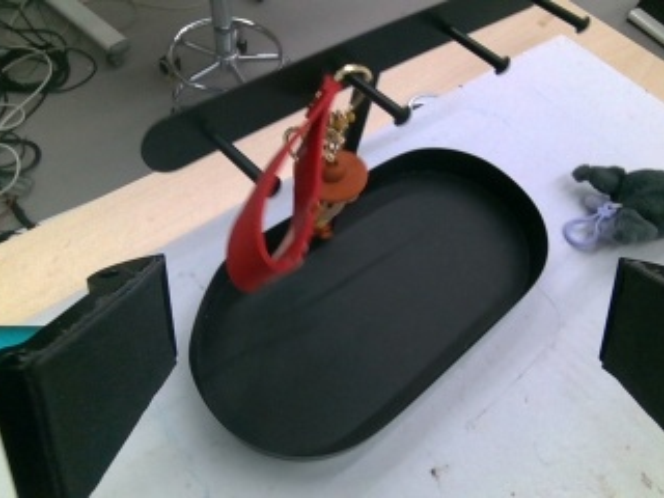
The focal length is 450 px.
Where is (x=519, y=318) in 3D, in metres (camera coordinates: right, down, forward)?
(0.146, 0.054, 0.346)

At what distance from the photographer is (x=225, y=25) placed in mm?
1143

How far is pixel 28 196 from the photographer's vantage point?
3.610 feet

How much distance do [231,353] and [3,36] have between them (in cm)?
155.5

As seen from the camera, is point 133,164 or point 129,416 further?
point 133,164

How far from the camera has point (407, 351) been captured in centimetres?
32.3

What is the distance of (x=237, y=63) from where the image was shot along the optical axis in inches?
48.44

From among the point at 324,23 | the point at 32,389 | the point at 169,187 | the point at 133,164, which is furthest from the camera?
the point at 324,23

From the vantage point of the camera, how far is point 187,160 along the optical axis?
0.560 feet

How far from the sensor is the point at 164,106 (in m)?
1.291

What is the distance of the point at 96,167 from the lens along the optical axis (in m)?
1.166

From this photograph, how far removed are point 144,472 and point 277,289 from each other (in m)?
0.142

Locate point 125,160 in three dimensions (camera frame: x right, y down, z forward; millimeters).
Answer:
(-538, -230, 1184)

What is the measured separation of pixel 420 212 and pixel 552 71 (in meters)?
0.282

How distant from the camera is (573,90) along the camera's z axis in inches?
19.71

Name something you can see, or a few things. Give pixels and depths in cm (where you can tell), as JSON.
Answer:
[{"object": "black rack", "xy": [216, 115], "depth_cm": 16.8}, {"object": "red keychain", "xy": [303, 191]}]

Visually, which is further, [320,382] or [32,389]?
[320,382]

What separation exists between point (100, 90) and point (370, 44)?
134.7cm
